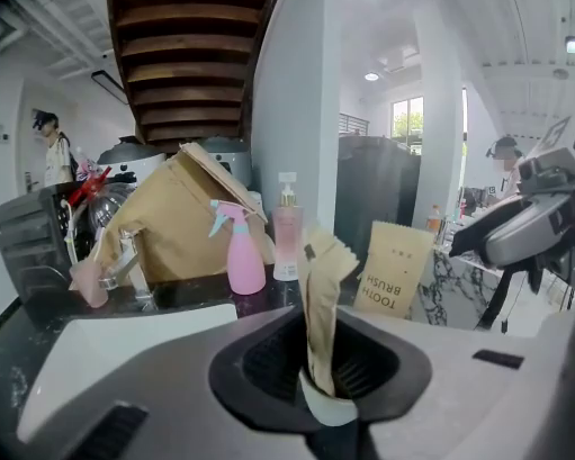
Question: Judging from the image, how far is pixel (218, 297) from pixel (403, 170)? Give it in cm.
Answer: 126.1

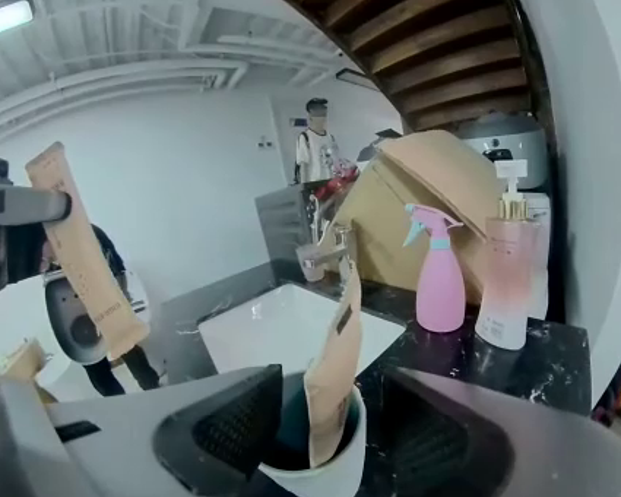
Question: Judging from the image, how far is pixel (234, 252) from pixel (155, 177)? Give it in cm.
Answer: 116.2

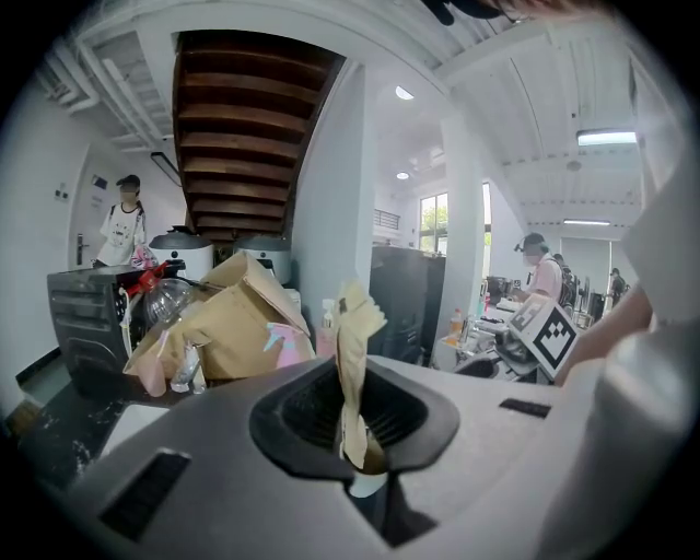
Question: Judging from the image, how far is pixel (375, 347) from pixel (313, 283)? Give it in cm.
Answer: 76.0

